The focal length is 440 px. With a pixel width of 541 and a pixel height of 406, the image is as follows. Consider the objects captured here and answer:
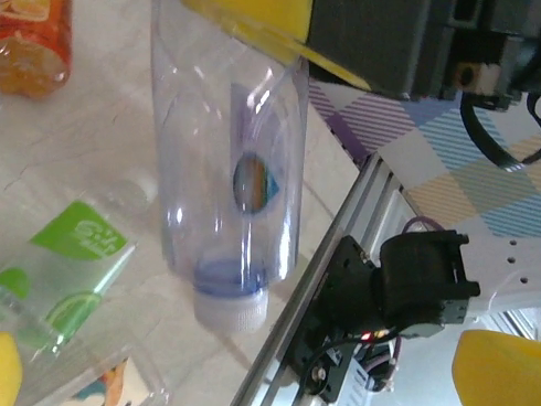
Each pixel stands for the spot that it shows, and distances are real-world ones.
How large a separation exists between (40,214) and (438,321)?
330 mm

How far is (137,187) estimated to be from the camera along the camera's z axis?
366 mm

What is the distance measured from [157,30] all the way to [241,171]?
5.3cm

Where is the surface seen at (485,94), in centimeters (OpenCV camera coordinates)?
(6.7, -3.4, 13.9)

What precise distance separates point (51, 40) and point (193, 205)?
21.5 centimetres

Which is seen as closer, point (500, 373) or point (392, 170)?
point (500, 373)

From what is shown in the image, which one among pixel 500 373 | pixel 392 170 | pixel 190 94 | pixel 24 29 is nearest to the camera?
pixel 500 373

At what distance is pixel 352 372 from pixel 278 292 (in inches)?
4.94

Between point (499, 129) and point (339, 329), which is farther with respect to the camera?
point (499, 129)

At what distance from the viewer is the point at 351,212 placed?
0.599m

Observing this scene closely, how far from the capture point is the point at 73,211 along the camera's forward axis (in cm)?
25.9

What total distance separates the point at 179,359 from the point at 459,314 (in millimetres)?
239

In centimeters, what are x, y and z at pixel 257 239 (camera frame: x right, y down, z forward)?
(-0.5, 1.3, 15.9)

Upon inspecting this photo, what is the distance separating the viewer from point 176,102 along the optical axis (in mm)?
140

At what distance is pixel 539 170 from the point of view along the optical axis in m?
0.643

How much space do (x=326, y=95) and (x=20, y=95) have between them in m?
0.487

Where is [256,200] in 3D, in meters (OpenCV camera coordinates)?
(-0.005, -0.001, 0.152)

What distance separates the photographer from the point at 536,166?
2.106 feet

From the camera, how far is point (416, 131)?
680 mm

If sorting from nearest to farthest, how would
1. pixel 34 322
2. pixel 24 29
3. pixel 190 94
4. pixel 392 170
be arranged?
pixel 190 94
pixel 34 322
pixel 24 29
pixel 392 170

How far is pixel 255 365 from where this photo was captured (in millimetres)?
389

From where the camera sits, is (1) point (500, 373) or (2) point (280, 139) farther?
(2) point (280, 139)

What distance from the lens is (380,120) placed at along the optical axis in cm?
69.3
